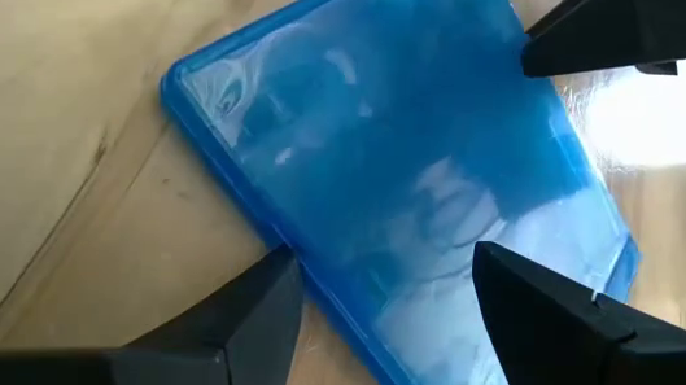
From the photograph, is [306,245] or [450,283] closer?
[306,245]

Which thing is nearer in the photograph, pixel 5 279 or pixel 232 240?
pixel 5 279

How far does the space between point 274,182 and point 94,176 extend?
3.9cm

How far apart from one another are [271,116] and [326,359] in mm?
66

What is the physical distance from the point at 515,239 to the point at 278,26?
10.1cm

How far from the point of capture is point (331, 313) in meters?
0.109

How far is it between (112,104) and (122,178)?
17 mm

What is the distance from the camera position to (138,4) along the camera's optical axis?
0.103 meters

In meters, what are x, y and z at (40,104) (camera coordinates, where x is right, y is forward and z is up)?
(-0.063, 0.087, 0.018)

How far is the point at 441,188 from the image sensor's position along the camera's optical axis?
0.127 meters

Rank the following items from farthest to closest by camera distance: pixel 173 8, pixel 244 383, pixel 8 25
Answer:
1. pixel 173 8
2. pixel 8 25
3. pixel 244 383

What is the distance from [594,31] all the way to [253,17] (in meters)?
0.102

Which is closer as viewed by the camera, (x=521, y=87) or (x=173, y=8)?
(x=173, y=8)

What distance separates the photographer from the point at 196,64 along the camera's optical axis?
0.095m

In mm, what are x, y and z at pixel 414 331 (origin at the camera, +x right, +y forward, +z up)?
(20, 118, -39)

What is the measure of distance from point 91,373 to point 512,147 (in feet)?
0.448

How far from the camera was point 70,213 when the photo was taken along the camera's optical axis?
0.287ft

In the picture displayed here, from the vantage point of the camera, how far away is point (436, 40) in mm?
129

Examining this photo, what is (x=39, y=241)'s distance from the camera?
0.275 ft

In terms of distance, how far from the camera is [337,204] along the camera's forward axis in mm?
110

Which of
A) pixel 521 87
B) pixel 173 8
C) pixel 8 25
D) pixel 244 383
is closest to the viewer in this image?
pixel 244 383

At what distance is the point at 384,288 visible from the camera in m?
0.115

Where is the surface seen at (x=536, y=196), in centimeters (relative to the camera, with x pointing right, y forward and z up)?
(6.9, 14.7, -0.1)
